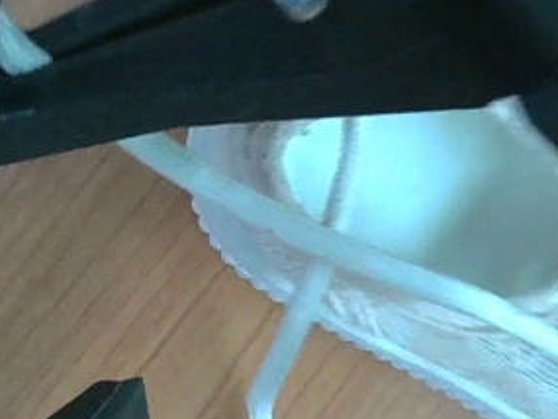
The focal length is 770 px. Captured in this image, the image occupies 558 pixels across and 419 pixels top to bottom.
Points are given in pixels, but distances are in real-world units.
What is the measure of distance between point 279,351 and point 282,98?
4.94 inches

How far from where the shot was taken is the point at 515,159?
155 millimetres

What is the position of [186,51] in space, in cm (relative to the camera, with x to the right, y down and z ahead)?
(-1.1, -1.9, 9.2)

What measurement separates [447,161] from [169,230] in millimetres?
81

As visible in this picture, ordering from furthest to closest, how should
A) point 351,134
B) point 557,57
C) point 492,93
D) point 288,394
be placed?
point 288,394 → point 351,134 → point 492,93 → point 557,57

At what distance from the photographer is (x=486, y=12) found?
6.5 cm

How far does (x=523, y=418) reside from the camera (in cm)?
16.2

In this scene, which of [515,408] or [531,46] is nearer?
[531,46]

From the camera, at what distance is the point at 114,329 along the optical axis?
0.21m

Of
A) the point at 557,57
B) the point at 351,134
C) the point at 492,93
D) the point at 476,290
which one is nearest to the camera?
the point at 557,57

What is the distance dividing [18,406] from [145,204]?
6.0 cm

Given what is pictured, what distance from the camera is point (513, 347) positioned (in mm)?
144

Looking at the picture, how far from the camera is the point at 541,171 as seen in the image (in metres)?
0.15

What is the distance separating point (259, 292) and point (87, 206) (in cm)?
5.0

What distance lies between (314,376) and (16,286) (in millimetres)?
80

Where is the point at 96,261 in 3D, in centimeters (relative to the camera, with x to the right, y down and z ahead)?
(-4.7, 1.3, 20.7)

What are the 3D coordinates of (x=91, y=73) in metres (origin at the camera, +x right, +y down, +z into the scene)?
(-0.023, -0.017, 0.098)

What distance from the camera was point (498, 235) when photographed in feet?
0.51

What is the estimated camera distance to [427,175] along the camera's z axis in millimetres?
160

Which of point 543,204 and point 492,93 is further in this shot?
point 543,204

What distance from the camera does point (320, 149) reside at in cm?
15.2
